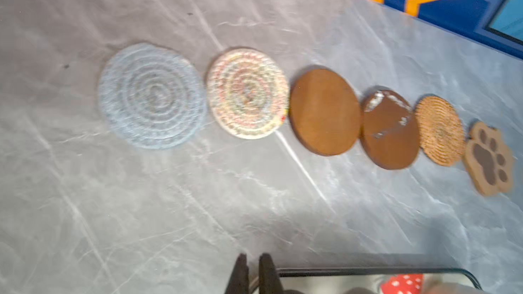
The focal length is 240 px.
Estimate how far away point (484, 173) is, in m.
0.395
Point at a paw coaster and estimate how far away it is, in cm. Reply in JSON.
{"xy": [488, 156], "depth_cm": 40.7}
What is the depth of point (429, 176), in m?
0.362
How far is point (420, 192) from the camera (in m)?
0.350
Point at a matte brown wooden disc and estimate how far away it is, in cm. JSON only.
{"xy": [325, 116], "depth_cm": 30.8}
